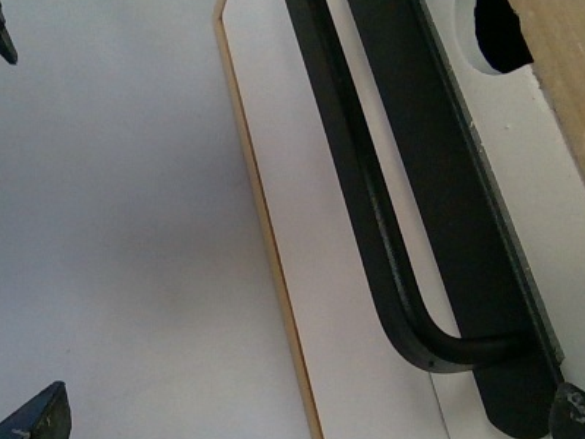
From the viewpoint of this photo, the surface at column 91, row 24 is 14 in away.
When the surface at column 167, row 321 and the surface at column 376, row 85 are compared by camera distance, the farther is the surface at column 167, row 321.
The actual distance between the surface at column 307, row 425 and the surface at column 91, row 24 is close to 11 in.
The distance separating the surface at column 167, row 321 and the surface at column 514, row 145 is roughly 8 in.
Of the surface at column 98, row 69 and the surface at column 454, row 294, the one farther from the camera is the surface at column 98, row 69.
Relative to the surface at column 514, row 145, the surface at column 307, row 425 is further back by 5 in.
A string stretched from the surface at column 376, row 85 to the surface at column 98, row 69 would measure 8 in.
